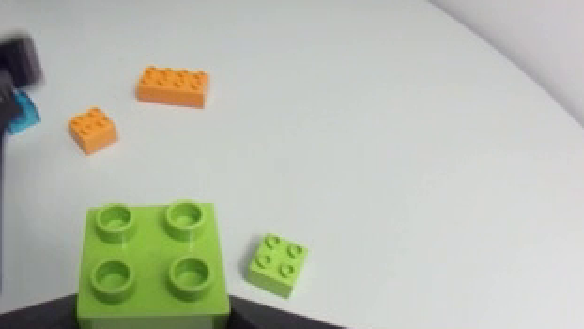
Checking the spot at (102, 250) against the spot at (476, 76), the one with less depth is the spot at (102, 250).
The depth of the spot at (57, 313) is 7 cm.
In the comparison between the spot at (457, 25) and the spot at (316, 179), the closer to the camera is the spot at (316, 179).
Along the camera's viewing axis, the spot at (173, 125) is 37 cm out.
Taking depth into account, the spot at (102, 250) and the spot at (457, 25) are 68 cm apart.
